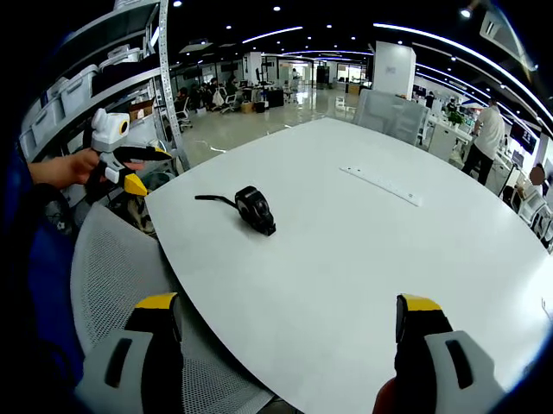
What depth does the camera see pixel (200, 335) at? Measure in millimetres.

Approximately 239 millimetres.

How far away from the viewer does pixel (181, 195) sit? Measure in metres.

Looks like 0.527 metres.

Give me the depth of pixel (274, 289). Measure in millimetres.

Its depth is about 306 millimetres.

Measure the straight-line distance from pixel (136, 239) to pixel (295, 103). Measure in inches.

Best guess: 228.8 inches.

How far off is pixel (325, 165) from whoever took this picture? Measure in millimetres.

I'd estimate 617 millimetres.

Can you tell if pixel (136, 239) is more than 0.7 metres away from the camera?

Nope.

